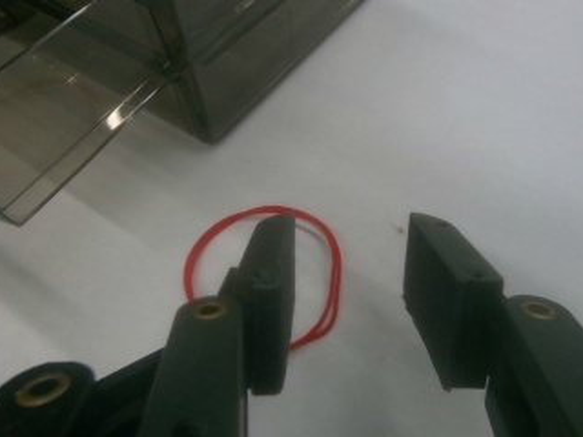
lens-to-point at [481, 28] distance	19 centimetres
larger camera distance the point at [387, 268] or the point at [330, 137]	the point at [330, 137]
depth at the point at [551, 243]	13 centimetres
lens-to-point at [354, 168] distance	15 centimetres
